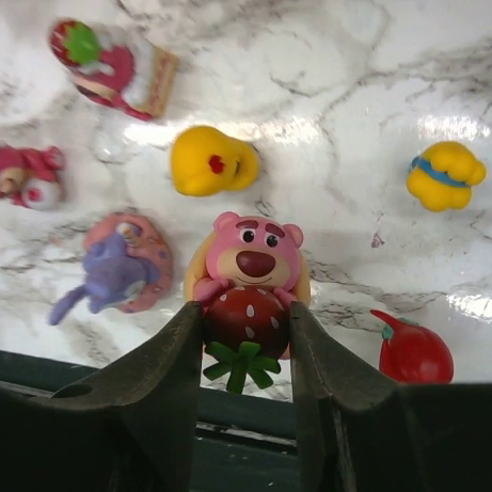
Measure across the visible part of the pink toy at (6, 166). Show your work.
Physical span ≈ 3.1 cm
Edge pixels: (4, 197), (8, 146)
Span in pixels = √((8 - 4)² + (197 - 146)²) = 51 px
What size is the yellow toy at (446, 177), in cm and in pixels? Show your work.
Physical span ≈ 2.9 cm
Edge pixels: (422, 153), (469, 200)
Span in pixels = √((469 - 422)² + (200 - 153)²) = 66 px
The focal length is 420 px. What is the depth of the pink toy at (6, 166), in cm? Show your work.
Depth = focal length × physical span / span in pixels = 420 × 3.1 / 51 = 25.5 cm
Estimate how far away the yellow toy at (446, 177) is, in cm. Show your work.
Depth = focal length × physical span / span in pixels = 420 × 2.9 / 66 = 18.5 cm
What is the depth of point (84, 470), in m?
0.056
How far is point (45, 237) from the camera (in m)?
0.297
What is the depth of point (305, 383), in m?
0.093
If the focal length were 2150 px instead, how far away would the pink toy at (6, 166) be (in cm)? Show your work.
Depth = focal length × physical span / span in pixels = 2150 × 3.1 / 51 = 130.7 cm
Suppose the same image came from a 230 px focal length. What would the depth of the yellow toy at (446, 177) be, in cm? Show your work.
Depth = focal length × physical span / span in pixels = 230 × 2.9 / 66 = 10.1 cm
